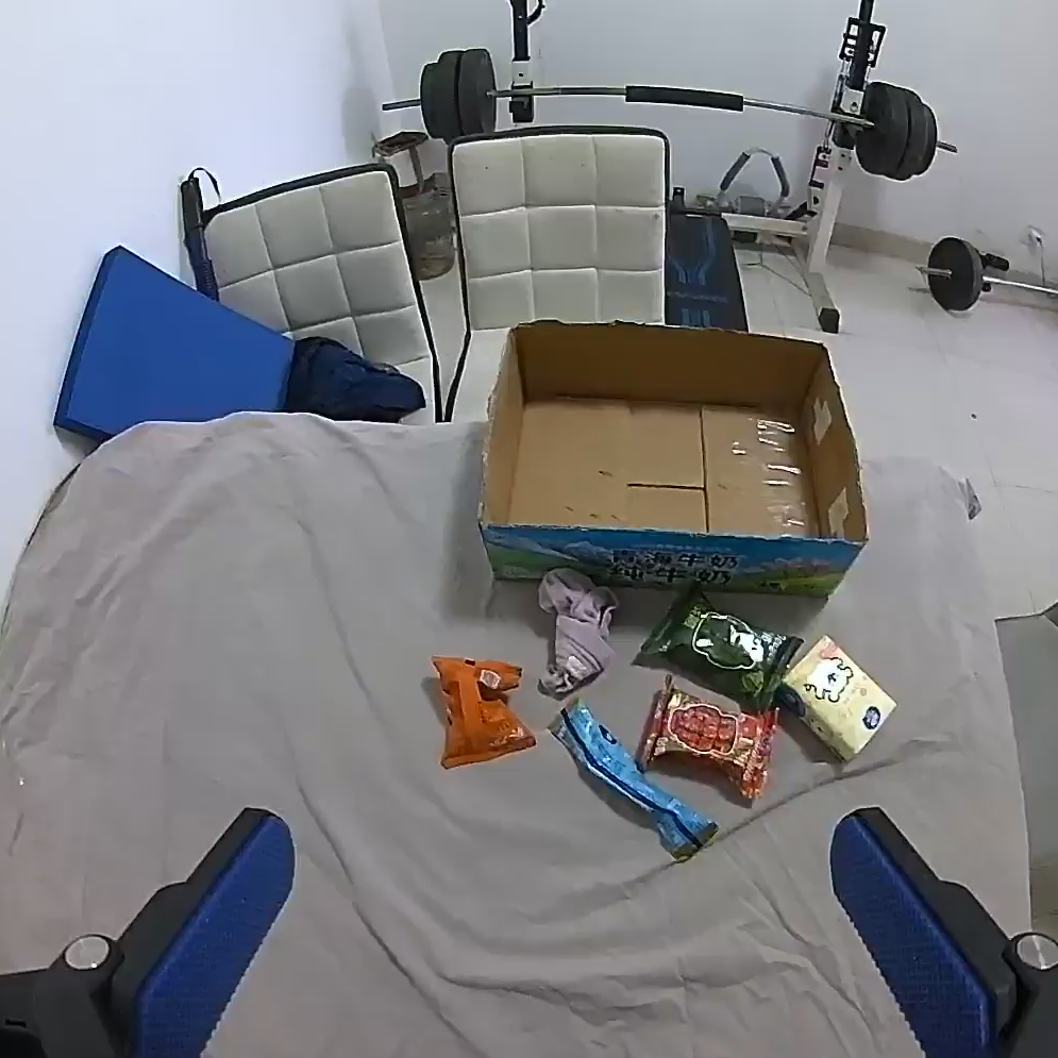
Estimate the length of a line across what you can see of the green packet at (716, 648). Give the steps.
Real span ≈ 11.0 cm
Endpoints: (662, 622), (781, 680)
Apparent span = √((781 - 662)² + (680 - 622)²) = 132 px
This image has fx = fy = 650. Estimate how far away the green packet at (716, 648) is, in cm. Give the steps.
Depth = focal length · real span / apparent span = 650 · 11.0 / 132 = 54.2 cm
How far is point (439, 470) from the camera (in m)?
0.624
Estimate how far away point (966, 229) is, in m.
1.778
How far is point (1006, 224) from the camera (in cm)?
170.2
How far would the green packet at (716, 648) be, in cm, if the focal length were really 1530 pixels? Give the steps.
Depth = focal length · real span / apparent span = 1530 · 11.0 / 132 = 127.5 cm
